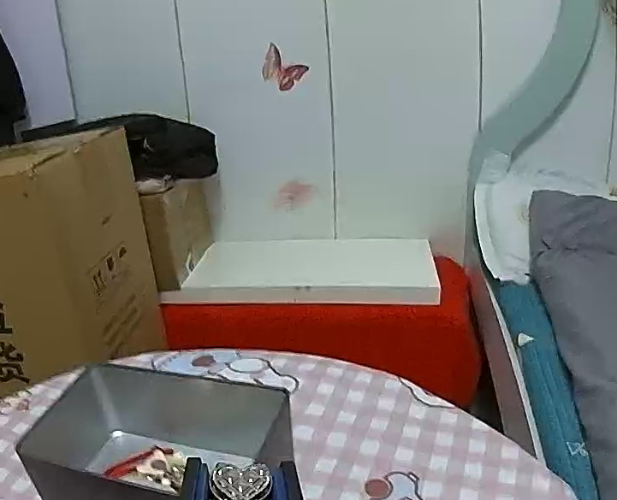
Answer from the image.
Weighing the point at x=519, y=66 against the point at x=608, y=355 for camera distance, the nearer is the point at x=608, y=355.
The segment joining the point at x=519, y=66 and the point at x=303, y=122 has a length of 2.0 feet.
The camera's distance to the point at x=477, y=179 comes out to 4.5 feet.
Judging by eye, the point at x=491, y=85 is 4.3 feet from the camera.
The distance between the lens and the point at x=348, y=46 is 4.3 feet.
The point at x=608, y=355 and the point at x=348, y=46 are 3.1 feet apart.
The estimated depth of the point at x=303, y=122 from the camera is 4.6 feet.
